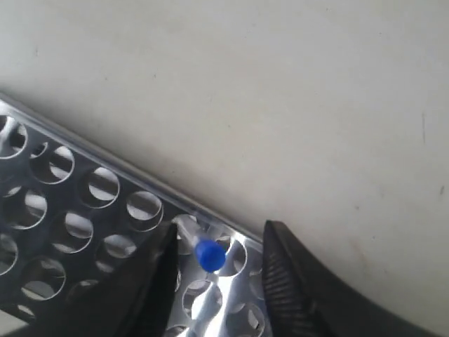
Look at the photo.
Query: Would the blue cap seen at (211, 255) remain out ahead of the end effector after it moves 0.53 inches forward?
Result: yes
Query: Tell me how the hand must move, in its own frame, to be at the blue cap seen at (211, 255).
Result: left by 0.2 inches, down by 0.9 inches, forward by 0.9 inches
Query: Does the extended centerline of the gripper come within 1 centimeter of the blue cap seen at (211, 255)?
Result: no
